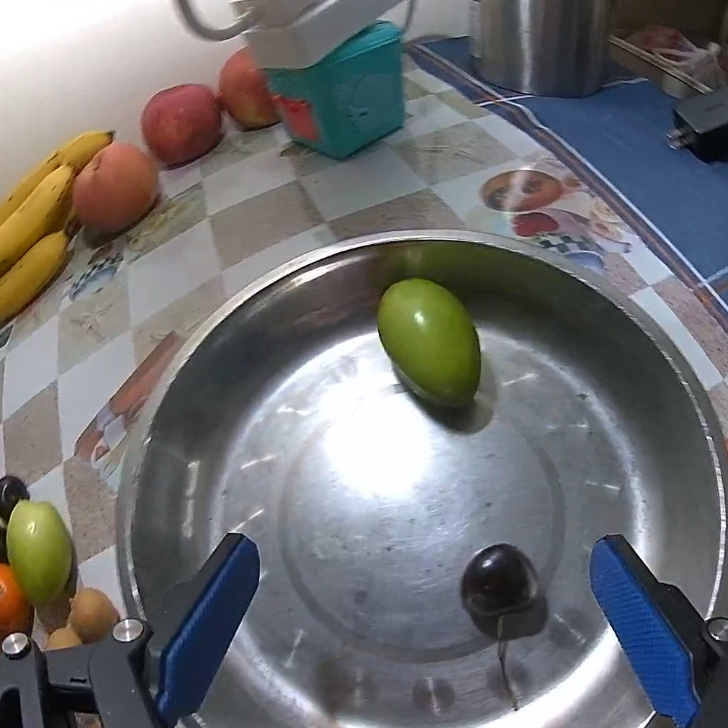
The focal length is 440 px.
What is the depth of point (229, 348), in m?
0.18
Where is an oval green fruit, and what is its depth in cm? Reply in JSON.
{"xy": [429, 342], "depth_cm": 16.2}
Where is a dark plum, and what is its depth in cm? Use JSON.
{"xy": [500, 587], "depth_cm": 13.6}
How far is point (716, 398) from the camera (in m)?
0.17
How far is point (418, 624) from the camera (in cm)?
15.1
